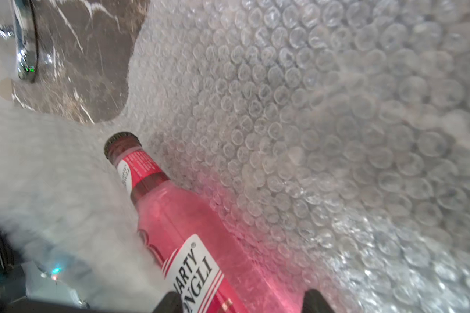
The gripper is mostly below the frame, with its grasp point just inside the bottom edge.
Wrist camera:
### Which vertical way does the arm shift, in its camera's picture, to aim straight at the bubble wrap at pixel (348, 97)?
up

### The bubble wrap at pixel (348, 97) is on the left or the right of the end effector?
right

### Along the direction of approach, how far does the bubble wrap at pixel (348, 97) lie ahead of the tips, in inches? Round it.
2 inches

